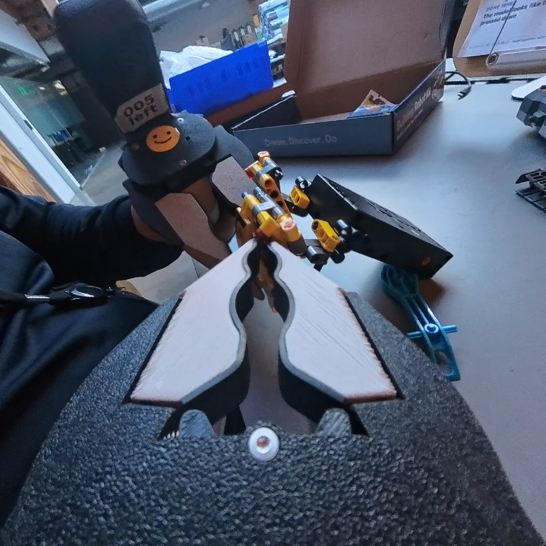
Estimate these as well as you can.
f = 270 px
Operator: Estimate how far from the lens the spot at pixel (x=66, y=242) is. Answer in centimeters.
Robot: 31.5 centimeters
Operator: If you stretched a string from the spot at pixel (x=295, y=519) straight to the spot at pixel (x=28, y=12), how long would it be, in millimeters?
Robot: 8061 millimeters
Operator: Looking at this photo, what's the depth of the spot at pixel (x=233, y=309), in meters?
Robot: 0.090 meters
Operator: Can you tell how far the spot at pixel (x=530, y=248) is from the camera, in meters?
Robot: 0.209 meters
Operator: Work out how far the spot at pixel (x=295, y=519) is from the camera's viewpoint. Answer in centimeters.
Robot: 4.3 centimeters
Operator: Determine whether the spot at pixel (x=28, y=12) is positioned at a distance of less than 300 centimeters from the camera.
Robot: no
